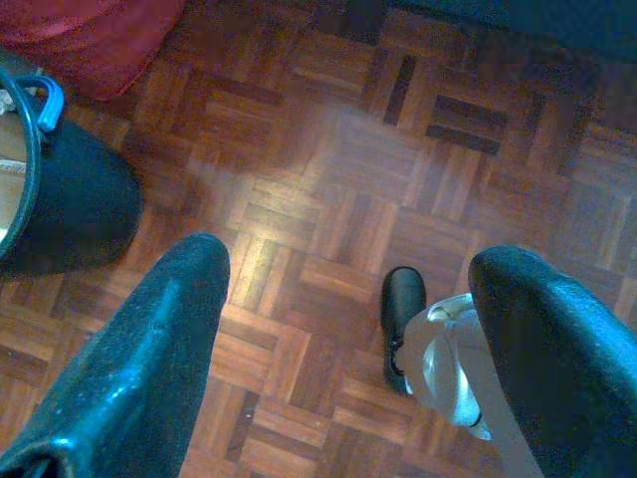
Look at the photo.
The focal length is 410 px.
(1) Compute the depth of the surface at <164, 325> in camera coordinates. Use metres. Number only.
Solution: 0.063
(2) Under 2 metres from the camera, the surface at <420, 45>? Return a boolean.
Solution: true
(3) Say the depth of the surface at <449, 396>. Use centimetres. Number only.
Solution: 31.2
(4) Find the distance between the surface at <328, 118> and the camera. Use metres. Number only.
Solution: 0.693
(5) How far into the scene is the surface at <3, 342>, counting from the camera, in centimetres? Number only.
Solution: 74.2
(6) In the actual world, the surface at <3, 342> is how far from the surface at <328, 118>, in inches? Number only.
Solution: 28.5
